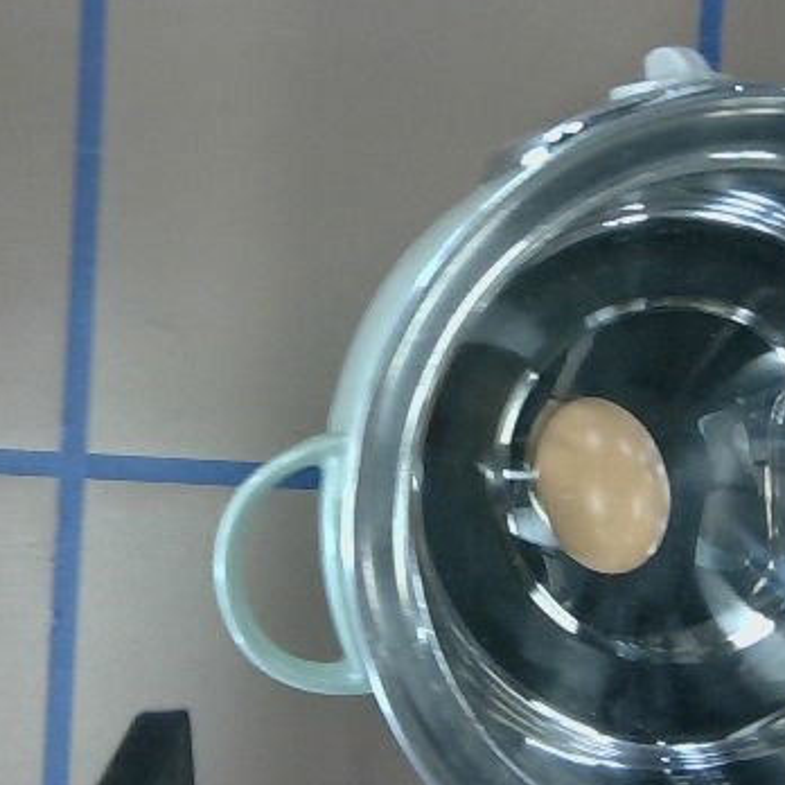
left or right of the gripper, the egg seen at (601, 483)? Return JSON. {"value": "right"}
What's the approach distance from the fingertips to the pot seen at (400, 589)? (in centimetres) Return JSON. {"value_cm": 11.5}
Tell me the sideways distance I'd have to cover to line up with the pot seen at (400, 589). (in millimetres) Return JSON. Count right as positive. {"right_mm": -18}
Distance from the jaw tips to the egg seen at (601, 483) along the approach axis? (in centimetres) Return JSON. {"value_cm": 17.5}
